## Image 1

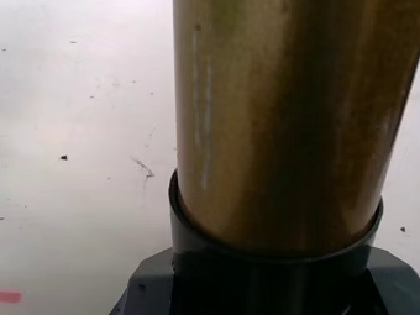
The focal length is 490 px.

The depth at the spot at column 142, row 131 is 144 mm.
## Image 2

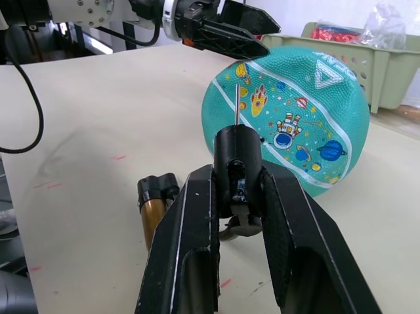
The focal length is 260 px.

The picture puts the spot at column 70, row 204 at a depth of 282 mm.
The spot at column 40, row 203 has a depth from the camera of 281 mm.
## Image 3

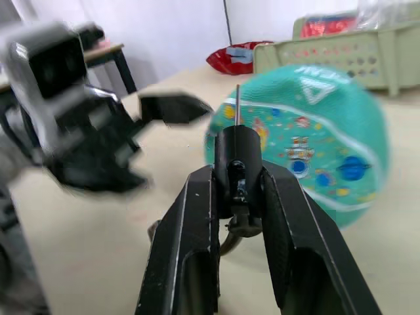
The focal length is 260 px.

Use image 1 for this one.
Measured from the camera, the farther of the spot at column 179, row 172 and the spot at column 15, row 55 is the spot at column 15, row 55.
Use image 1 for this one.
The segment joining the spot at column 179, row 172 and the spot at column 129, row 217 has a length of 56 mm.
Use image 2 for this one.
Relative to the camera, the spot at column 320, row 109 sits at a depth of 241 mm.
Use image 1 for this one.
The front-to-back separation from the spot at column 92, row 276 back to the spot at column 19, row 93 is 48 mm.
